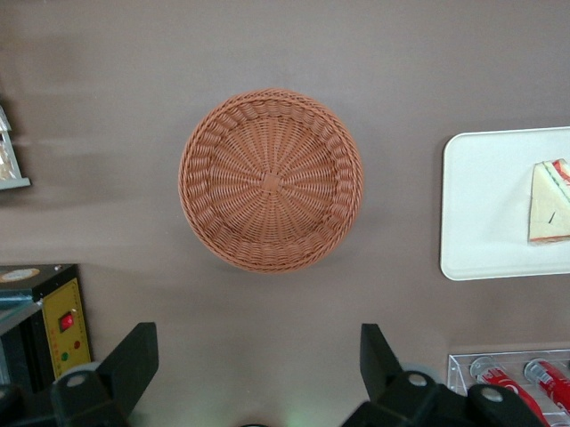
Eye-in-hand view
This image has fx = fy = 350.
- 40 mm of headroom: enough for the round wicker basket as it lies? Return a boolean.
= False
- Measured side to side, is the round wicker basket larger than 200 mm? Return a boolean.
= True
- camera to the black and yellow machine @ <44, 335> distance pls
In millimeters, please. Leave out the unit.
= 530
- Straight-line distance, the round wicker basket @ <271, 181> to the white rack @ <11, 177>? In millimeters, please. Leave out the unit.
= 437
